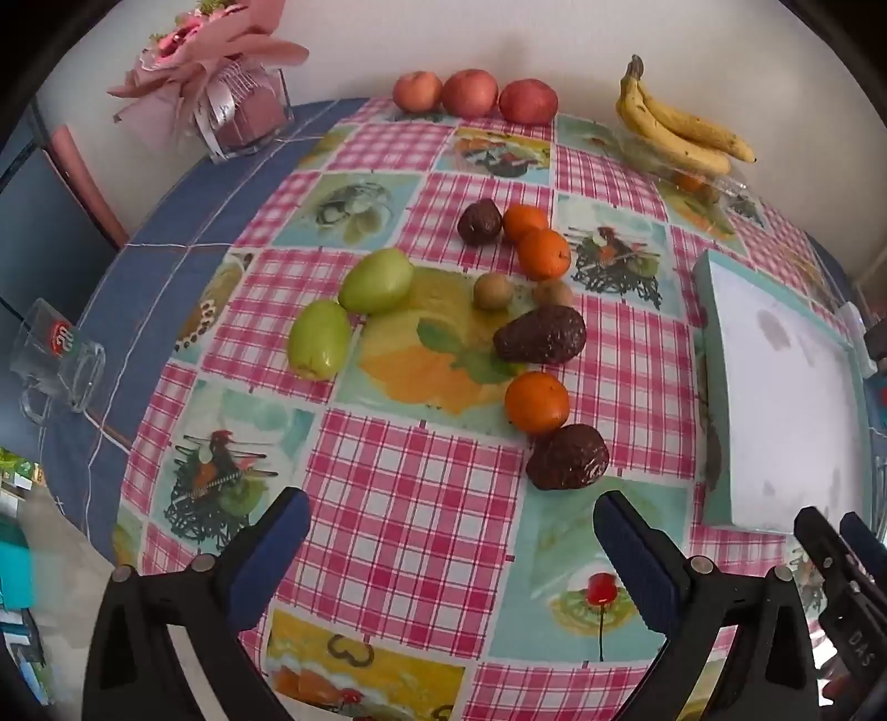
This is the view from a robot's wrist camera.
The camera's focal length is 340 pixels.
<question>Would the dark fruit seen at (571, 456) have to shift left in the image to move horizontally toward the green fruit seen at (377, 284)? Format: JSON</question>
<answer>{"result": "yes"}</answer>
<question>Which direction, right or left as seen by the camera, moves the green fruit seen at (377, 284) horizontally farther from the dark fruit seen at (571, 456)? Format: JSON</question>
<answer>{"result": "left"}</answer>
